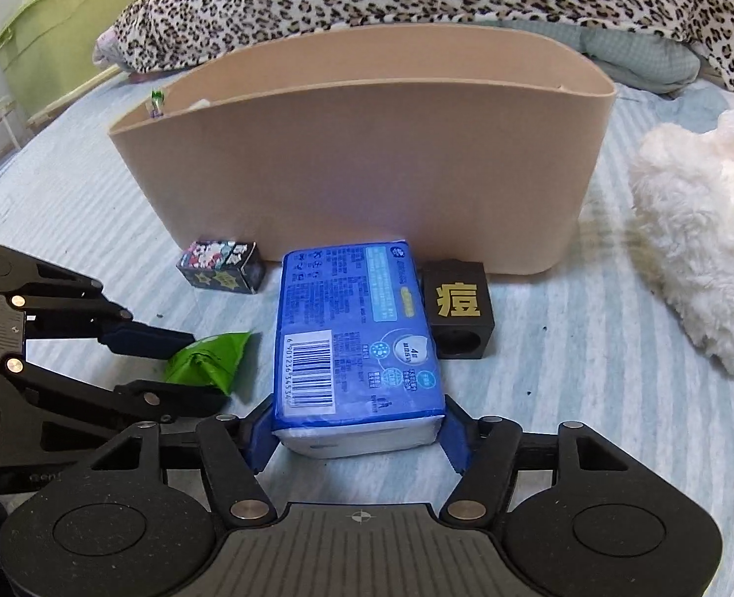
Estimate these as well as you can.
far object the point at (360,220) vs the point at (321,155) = The point at (360,220).
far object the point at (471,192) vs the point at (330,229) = The point at (330,229).
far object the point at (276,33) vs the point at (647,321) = The point at (276,33).
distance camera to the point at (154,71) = 683 mm.
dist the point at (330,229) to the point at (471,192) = 77 mm.
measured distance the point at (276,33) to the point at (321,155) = 641 mm.
